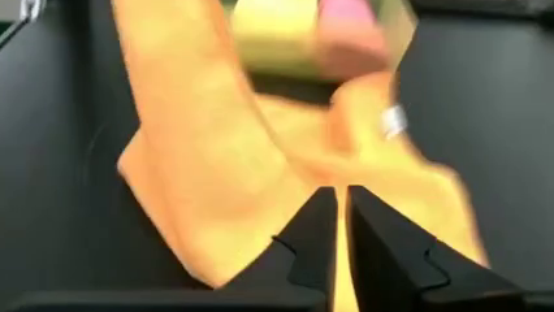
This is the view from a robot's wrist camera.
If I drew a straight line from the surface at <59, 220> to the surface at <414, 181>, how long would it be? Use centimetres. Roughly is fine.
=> 23 cm
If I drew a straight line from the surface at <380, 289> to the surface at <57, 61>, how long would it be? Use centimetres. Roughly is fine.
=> 42 cm
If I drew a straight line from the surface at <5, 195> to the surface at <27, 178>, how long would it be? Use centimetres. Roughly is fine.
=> 2 cm
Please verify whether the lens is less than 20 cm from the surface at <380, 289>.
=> Yes
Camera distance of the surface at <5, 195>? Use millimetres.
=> 278 mm
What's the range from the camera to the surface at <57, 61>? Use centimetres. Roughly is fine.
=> 41 cm
